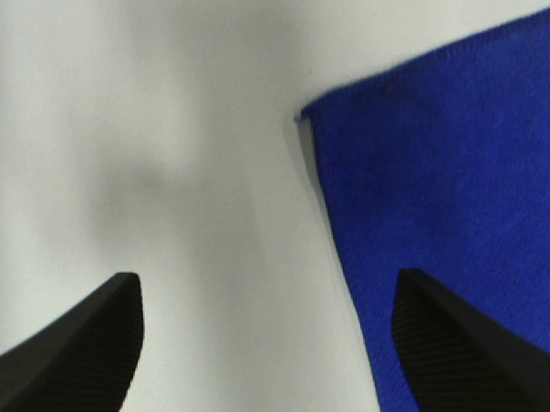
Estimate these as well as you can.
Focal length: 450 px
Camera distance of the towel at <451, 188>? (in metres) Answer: That's 0.195 metres.
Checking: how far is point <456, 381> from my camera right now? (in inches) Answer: It's roughly 3.6 inches from the lens.
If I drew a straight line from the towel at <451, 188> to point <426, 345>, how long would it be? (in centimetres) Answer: About 10.9 centimetres, straight-line.
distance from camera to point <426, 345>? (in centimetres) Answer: 10.3 centimetres.
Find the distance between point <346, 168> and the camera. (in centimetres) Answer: The camera is 18.7 centimetres from point <346, 168>.
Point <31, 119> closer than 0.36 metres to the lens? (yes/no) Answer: yes
